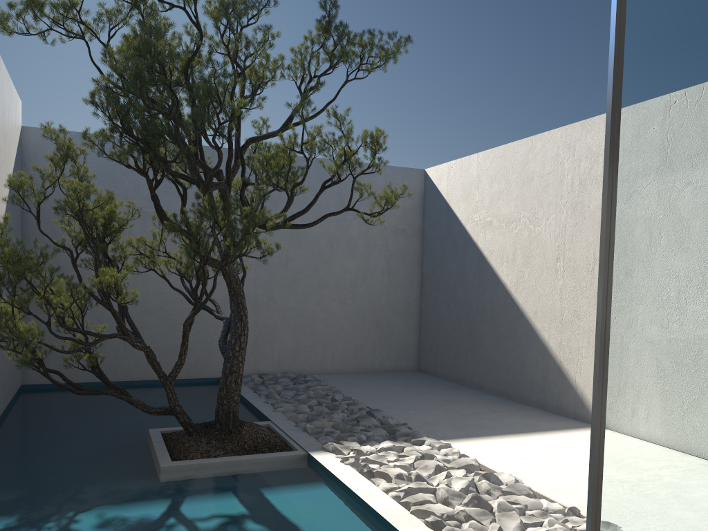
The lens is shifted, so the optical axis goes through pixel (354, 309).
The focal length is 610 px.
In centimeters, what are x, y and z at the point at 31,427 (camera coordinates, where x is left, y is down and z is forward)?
(264, 96, 501)

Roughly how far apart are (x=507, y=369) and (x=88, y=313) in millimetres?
4655

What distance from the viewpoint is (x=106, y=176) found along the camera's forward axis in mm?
6798

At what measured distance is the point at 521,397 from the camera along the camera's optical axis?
21.0 feet

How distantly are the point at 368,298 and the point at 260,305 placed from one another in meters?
1.47

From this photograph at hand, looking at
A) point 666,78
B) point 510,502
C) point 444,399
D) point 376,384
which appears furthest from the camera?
point 376,384

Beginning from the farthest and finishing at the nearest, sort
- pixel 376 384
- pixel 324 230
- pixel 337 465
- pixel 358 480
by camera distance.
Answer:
pixel 324 230 > pixel 376 384 > pixel 337 465 > pixel 358 480

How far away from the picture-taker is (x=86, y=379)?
6839 mm

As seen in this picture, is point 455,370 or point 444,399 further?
point 455,370

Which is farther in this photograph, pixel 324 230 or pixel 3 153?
pixel 324 230

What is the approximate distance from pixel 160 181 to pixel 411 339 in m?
5.20

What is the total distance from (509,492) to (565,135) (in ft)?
12.1

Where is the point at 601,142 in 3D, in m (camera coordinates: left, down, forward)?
(-2.19, -1.48, 5.41)

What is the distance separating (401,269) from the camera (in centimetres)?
827

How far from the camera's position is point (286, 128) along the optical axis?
4.09m

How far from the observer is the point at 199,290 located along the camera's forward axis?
7.26m

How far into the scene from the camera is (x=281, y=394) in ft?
20.9

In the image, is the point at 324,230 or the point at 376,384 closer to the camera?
the point at 376,384

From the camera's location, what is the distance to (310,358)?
784 centimetres

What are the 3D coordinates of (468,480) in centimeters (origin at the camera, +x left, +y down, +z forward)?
(-69, 102, 366)

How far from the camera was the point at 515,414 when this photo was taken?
5.80m

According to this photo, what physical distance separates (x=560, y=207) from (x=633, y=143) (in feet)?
13.2

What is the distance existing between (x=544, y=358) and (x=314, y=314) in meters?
3.00
